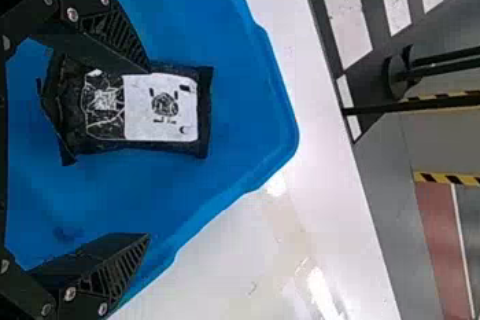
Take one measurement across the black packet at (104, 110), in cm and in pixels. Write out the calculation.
True span ≈ 12.7 cm
Edges: (43, 108), (210, 115)
Span in pixels = √((210 − 43)² + (115 − 108)²) = 167 px
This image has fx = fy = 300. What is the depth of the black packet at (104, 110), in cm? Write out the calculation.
Distance = focal length × true span ÷ span in pixels = 300 × 12.7 ÷ 167 = 22.8 cm
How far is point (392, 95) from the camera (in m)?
2.21
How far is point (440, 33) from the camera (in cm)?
288.8
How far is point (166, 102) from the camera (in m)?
0.24
